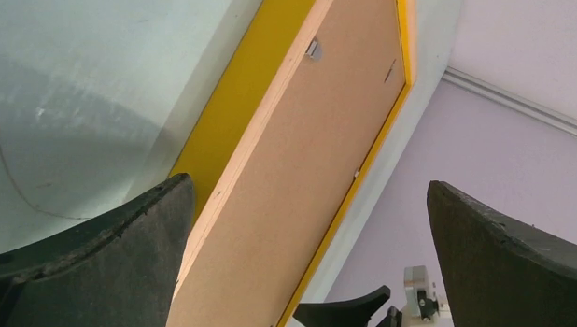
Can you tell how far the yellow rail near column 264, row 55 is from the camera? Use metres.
Depth: 0.154 m.
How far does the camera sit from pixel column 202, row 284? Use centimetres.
Somewhere near 21.1 cm.
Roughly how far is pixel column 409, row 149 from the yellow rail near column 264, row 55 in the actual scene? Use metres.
0.850 m
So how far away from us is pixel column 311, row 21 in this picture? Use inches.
Its depth is about 6.2 in.
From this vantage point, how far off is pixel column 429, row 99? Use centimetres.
I'd say 86.8 cm.
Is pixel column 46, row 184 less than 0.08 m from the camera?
No.
